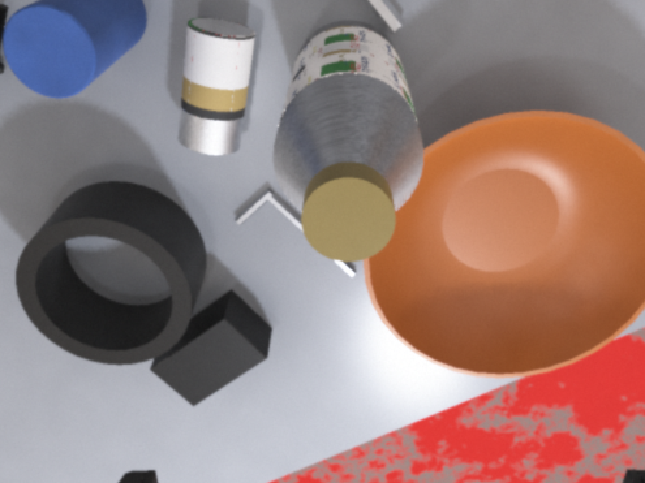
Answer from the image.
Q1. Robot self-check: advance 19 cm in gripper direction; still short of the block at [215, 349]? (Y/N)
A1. Y

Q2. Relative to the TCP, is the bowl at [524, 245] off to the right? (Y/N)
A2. Y

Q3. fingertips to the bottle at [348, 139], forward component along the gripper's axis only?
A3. Something like 14.2 cm.

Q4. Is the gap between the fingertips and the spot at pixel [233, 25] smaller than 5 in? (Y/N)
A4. N

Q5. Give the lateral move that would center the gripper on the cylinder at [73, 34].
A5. 11.2 cm to the left, more or less.

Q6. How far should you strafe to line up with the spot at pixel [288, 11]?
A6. 3.0 cm to the left.

